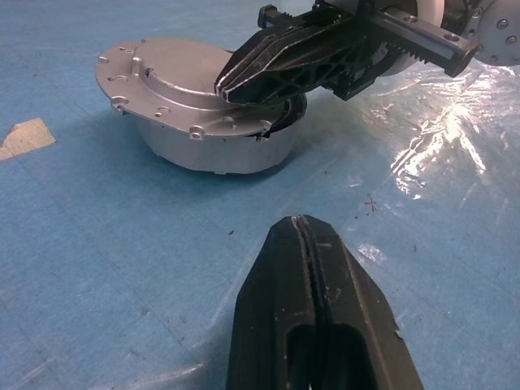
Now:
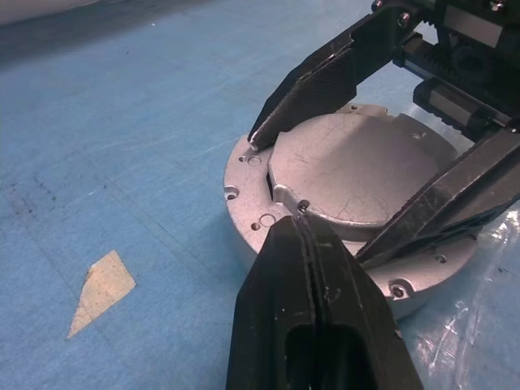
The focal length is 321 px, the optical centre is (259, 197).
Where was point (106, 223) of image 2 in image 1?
[33, 100]
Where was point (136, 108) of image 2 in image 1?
[73, 27]
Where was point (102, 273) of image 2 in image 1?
[26, 130]
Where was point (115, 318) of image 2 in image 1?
[35, 157]
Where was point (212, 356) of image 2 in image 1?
[111, 187]
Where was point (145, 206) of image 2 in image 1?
[71, 95]
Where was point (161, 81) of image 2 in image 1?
[100, 13]
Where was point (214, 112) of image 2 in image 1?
hidden
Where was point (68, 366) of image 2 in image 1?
out of view
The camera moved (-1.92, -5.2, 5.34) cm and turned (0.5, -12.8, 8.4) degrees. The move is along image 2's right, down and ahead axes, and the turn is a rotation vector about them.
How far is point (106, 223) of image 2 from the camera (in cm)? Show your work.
In image 1: (33, 100)
Lens distortion: small
With the camera's turn undone = (33, 100) rotated by (-0.5, 12.8, -8.4) degrees = (118, 139)
Shift in y = 139 - 223 = -84 px
Pixels from centre = 139 - 197 = -58 px
Depth = (focal length × move down - pixels from centre × move ahead) / shift = (321 × (-5.2) - (-58) × 5.34) / (-84) = (-1669.2 - (-309.72)) / (-84) = -1359.48 / (-84) = 16.2 cm
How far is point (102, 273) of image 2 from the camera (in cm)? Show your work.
In image 1: (26, 130)
Lens distortion: small
With the camera's turn undone = (26, 130) rotated by (-0.5, 12.8, -8.4) degrees = (116, 167)
Shift in y = 167 - 273 = -106 px
Pixels from centre = 167 - 197 = -30 px
Depth = (focal length × move down - pixels from centre × move ahead) / shift = (321 × (-5.2) - (-30) × 5.34) / (-106) = (-1669.2 - (-160.2)) / (-106) = -1509 / (-106) = 14.2 cm
